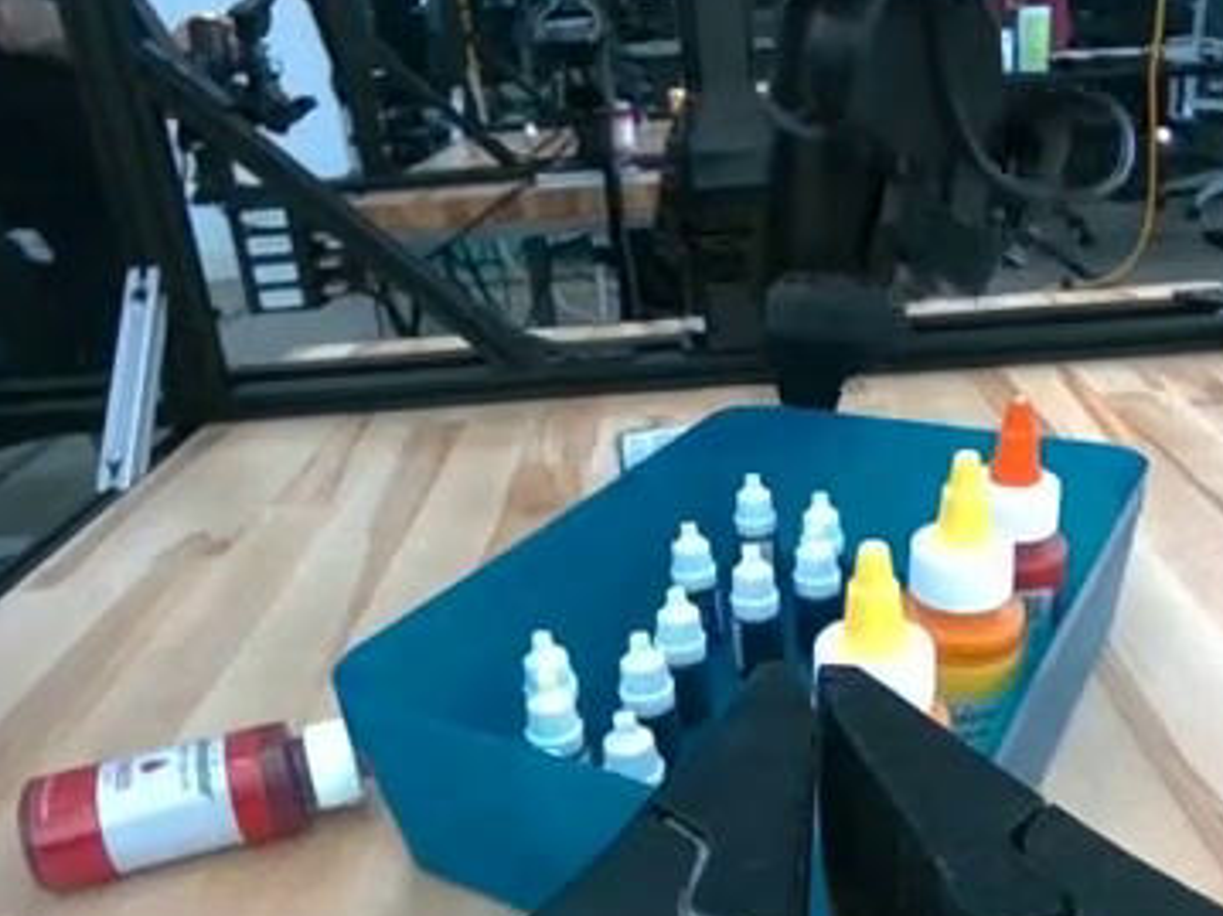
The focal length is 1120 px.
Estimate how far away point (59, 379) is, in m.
0.786
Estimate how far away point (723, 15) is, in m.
0.634
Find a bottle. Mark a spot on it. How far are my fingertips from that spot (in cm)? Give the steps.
Where the fingertips would meet: at (832, 730), depth ~ 10.9 cm
Bottle: at (120, 815), depth ~ 32.1 cm
Forward = object depth - fingertip depth = 32.1 - 10.9 = 21.2 cm
Right of the fingertips ~ -18.6 cm
Down from the fingertips ~ 6.2 cm
Distance = sqrt(forward**2 + right**2 + down**2) = sqrt(21.2**2 + (-18.6)**2 + 6.2**2) = 28.9 cm
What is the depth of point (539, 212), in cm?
159.6
